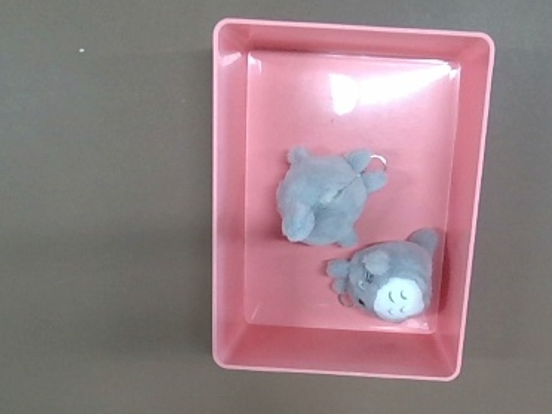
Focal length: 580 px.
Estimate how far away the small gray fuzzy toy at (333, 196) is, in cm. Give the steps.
True size: about 8.7 cm
Edges: (276, 194), (365, 198)
Size in the image = sqrt((365 - 276)^2 + (198 - 194)^2) = 89 px
Distance = focal length * true size / size in the image = 580 * 8.7 / 89 = 56.7 cm
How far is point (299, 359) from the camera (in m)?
0.58
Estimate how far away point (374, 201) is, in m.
0.62
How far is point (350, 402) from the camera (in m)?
0.67
